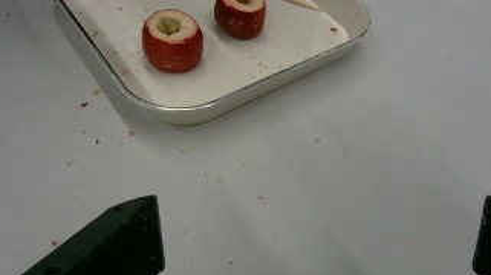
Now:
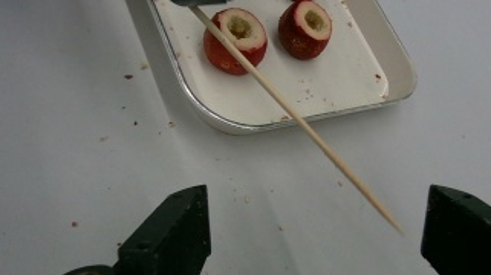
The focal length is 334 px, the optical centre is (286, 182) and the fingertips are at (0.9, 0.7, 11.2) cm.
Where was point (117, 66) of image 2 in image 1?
[71, 99]
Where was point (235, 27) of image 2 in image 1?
[167, 28]
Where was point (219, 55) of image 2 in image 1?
[158, 57]
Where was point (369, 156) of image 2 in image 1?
[344, 105]
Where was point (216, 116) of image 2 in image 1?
[161, 107]
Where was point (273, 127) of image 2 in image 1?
[227, 101]
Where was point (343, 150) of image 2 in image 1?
[314, 107]
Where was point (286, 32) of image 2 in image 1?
[221, 17]
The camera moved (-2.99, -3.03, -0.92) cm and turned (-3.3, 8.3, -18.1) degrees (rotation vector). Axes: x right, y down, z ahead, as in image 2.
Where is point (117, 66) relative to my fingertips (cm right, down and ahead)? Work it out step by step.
In image 1: (71, 99)
Lens distortion: small
Without the rotation = (71, 99) rotated by (3.3, -8.3, 18.1) degrees = (36, -12)
Disparity in x = 36 - 117 = -81 px
Pixels from centre = 36 - 286 = -250 px
Depth = (focal length · move right - pixels from centre · move ahead) / disparity = (334 · (-2.99) - (-250) · (-0.92)) / (-81) = (-998.66 - 230) / (-81) = -1228.66 / (-81) = 15.2 cm
Right of the camera ≈ -7.8 cm
Down from the camera ≈ -5.4 cm
Offset = (right, down, depth) - fingertips = (-7.8, -5.4, 15.2) - (0.9, 0.7, 11.2) = (-8.7, -6.1, 4.0) cm
Between the fingers? no
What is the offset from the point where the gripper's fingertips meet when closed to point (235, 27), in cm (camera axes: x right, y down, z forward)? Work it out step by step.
In image 1: (167, 28)
Lens distortion: small
Without the rotation = (167, 28) rotated by (3.3, -8.3, 18.1) degrees = (168, -45)
Disparity in y = -45 - 27 = -72 px
Pixels from centre = -45 - 182 = -227 px
Depth = (focal length · move down - pixels from centre · move ahead) / disparity = (334 · (-3.03) - (-227) · (-0.92)) / (-72) = (-1012.02 - 208.84) / (-72) = -1220.86 / (-72) = 17.0 cm
Right of the camera = (x - centre x) · depth / focal length = (235 - 286) · 17.0 / 334 = -2.6 cm
Down from the camera = (y - centre y) · depth / focal length = (27 - 182) · 17.0 / 334 = -7.9 cm
Offset = (right, down, depth) - fingertips = (-2.6, -7.9, 17.0) - (0.9, 0.7, 11.2) = (-3.5, -8.6, 5.8) cm
Between the fingers? no
